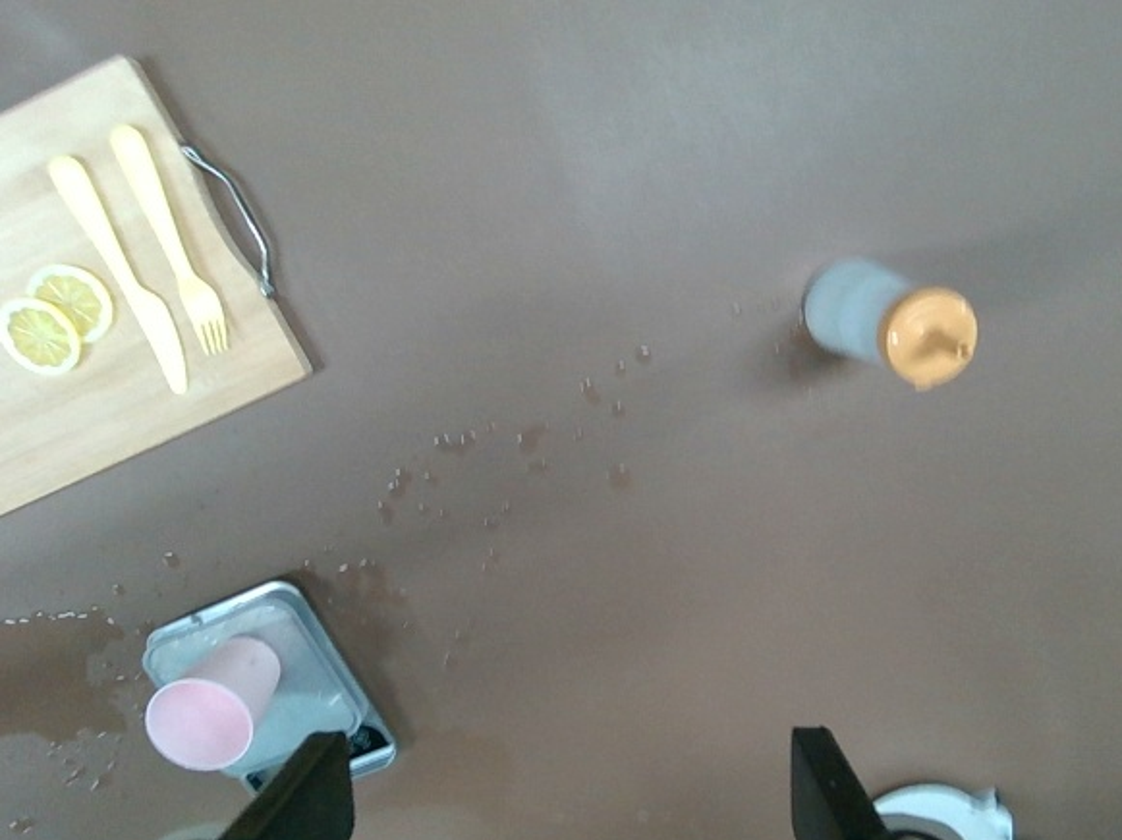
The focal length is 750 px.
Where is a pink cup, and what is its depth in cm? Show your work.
Location: (203, 715)
Edges: (191, 668), (249, 745)
Size in pixels = √((249 - 191)² + (745 - 668)²) = 96 px
Actual size ≈ 7.1 cm
Distance from the camera = focal length · actual size / size in pixels = 750 · 7.1 / 96 = 55.5 cm
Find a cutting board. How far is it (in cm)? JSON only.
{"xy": [70, 425], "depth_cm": 58.0}
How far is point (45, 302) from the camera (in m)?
0.54
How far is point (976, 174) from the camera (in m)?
0.55
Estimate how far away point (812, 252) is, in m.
0.56
